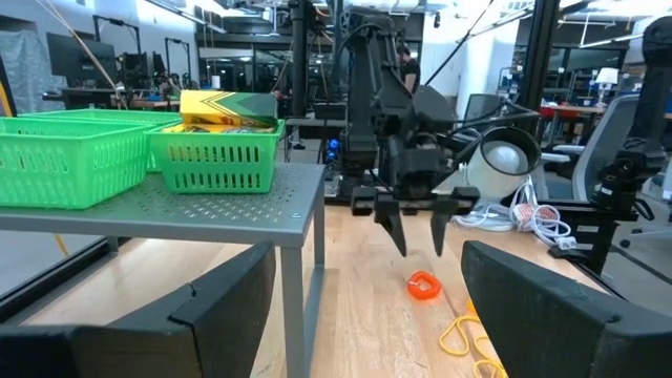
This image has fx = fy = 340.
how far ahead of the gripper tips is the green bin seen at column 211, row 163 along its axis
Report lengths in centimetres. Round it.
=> 19 centimetres.
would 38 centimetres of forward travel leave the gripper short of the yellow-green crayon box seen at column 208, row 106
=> No
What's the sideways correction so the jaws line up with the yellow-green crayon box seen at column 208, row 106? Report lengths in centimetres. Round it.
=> I'd say 14 centimetres to the left.
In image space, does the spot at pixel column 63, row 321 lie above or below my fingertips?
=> In the photo, the spot at pixel column 63, row 321 is below the fingertips.
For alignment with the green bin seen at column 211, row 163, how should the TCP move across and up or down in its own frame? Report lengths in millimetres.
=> Go 122 millimetres to the left and 22 millimetres down.
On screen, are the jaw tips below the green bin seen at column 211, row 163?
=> Yes.
